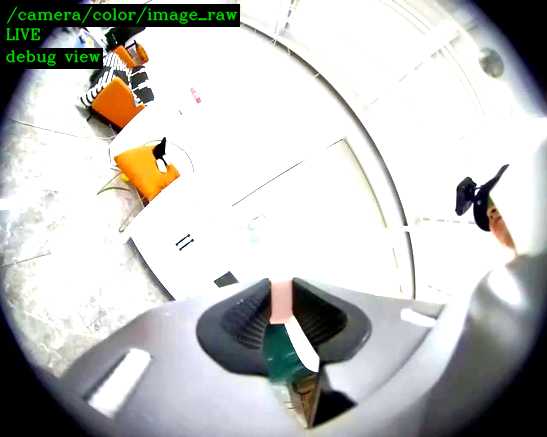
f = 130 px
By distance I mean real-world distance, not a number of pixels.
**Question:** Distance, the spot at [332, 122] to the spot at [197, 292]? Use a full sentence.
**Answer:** A straight line from the spot at [332, 122] to the spot at [197, 292] would be 211.5 cm long.

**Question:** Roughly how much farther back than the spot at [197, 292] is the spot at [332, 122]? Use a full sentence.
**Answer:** The depth gap between the spot at [197, 292] and the farther spot at [332, 122] is 58.7 cm.

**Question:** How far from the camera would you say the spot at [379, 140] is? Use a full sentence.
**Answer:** The estimated depth of the spot at [379, 140] from the camera is 119.1 cm.

